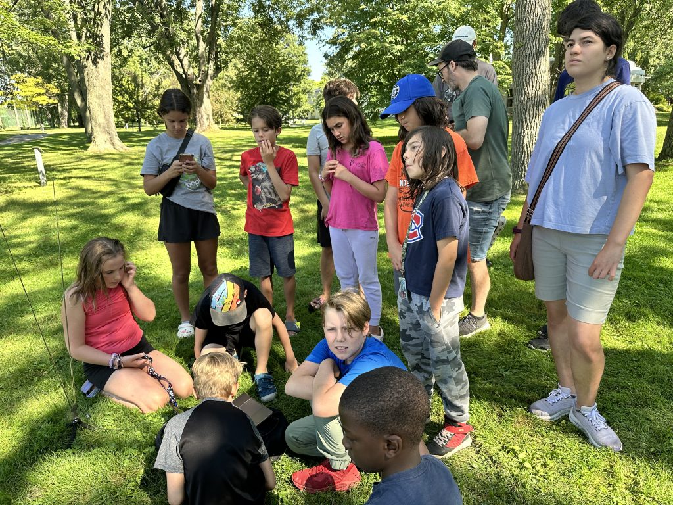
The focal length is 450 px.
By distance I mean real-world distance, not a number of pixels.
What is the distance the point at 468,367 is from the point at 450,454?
0.92 m

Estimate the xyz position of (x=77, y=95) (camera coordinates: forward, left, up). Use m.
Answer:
(25.06, 14.44, 8.79)

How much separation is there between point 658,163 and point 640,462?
370 inches

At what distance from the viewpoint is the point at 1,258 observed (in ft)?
20.5

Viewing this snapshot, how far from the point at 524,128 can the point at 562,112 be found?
5959 millimetres

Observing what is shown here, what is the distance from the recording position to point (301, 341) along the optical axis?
12.7 feet

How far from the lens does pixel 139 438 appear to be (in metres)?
2.77

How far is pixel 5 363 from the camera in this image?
367cm

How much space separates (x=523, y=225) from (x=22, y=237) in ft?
24.9

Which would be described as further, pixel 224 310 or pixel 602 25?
pixel 224 310

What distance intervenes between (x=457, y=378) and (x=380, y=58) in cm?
1700

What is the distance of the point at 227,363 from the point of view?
220cm

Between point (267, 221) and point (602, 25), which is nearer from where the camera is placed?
point (602, 25)

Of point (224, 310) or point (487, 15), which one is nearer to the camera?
point (224, 310)

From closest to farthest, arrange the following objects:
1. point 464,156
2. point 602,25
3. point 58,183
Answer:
point 602,25 < point 464,156 < point 58,183

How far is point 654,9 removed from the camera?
20156 mm

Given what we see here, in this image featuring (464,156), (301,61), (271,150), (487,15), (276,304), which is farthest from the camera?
(301,61)

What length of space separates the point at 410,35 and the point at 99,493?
706 inches

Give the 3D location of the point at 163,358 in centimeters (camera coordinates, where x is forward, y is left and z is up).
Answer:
(331, 127, -78)

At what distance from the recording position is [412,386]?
1.48 meters

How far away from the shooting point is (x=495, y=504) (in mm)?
2252

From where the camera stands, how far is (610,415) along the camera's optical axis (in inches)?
108

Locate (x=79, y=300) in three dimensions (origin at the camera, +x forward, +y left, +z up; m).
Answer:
(3.00, 1.72, -0.32)
